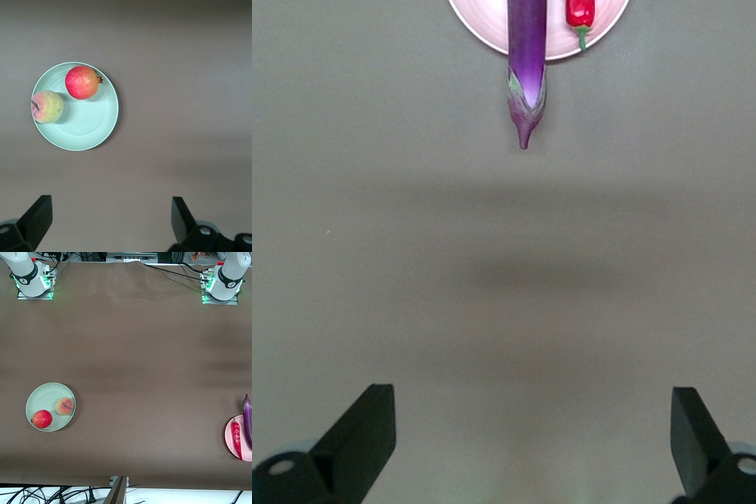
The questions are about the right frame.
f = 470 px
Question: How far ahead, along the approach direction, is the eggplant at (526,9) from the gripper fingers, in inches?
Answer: 11.8 in

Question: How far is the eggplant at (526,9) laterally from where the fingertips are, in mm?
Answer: 27 mm to the left

